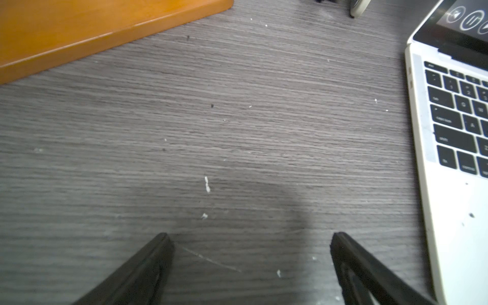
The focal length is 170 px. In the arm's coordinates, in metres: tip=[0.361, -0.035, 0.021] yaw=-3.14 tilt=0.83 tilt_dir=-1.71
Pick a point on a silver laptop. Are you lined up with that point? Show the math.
Silver laptop: at (446, 52)
Going straight down, the gripper lands at: (246, 240)
Error right in the picture ~ 0.199 m
Error up in the picture ~ 0.157 m
Picture right, in the arm's axes = (cos(yaw), sin(yaw)) = (cos(-3.14), sin(-3.14)) = (-1.000, -0.002)
Picture up, in the arm's axes = (-sin(yaw), cos(yaw)) = (0.002, -1.000)
Move = error right * picture right + error up * picture up = 0.199 * (-1.000, -0.002) + 0.157 * (0.002, -1.000) = (-0.199, -0.157) m
New position = tip + move = (0.361, -0.035) + (-0.199, -0.157) = (0.162, -0.192) m
Length of the move = sqrt((-0.199)**2 + (-0.157)**2) = 0.253 m
Lined up (within 0.02 m)? 0.253 >= 0.02, so no
